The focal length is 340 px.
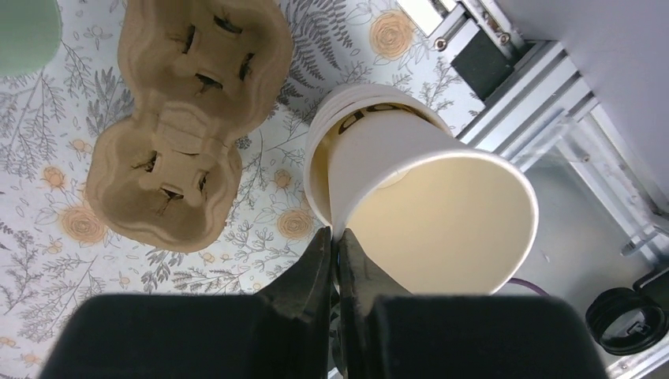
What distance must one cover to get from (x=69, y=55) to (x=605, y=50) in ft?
1.52

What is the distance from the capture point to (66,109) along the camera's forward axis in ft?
1.01

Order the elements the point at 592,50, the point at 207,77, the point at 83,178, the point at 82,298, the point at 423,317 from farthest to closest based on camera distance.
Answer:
the point at 82,298, the point at 83,178, the point at 592,50, the point at 207,77, the point at 423,317

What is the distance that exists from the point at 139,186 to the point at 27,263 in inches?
7.62

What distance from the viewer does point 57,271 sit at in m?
0.37

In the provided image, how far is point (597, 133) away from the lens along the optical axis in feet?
1.25

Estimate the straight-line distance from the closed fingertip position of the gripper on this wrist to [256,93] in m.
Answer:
0.14

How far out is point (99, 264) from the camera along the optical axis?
376 millimetres

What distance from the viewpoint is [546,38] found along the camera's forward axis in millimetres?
343

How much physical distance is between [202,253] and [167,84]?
201 millimetres

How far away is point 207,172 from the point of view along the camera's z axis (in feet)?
1.00

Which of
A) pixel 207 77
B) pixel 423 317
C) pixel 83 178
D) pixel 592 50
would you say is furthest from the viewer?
pixel 83 178

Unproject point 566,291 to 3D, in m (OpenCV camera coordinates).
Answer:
(0.322, 0.139, 0.477)

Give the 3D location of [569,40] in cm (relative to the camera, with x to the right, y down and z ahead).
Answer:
(22.0, -14.5, 32.0)

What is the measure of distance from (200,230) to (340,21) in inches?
8.67

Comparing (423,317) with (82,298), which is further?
(82,298)

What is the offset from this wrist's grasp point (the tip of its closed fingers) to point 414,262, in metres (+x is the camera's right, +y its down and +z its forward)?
(0.042, 0.019, 0.034)

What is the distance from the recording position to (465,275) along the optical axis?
0.17 metres

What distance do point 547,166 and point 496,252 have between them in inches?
11.42

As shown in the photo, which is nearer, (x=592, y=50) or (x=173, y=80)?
(x=173, y=80)

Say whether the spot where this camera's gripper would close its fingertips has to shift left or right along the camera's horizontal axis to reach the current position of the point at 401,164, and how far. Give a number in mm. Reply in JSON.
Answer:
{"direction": "right", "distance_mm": 24}

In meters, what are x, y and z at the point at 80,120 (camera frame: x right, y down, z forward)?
(-0.238, -0.068, 0.312)

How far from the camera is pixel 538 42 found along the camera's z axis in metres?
0.35

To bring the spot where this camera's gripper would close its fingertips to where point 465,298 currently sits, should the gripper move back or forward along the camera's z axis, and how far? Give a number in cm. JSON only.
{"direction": "back", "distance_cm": 11.6}

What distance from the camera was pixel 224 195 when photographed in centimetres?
27.6

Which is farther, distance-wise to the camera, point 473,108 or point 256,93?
point 473,108

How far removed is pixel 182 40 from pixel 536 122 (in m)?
0.35
